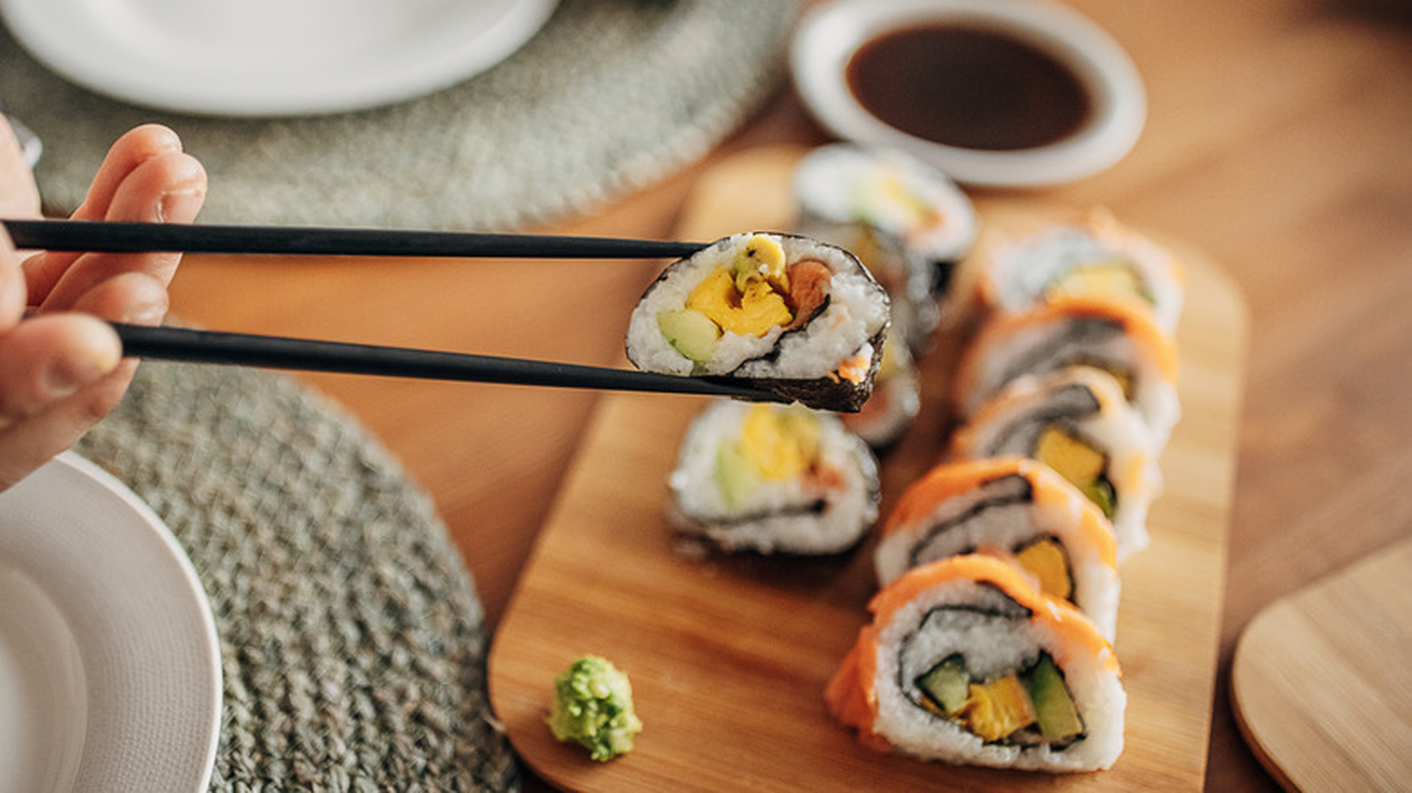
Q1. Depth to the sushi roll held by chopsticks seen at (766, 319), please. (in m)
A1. Approximately 0.207 m

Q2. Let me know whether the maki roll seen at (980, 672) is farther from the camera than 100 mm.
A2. Yes

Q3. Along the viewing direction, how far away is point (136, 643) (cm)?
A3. Approximately 20.5 cm

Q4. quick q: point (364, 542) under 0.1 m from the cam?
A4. No

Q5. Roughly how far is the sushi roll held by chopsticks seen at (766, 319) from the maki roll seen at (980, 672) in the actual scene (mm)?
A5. Approximately 80 mm

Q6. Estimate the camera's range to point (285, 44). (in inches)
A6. Approximately 13.5 in

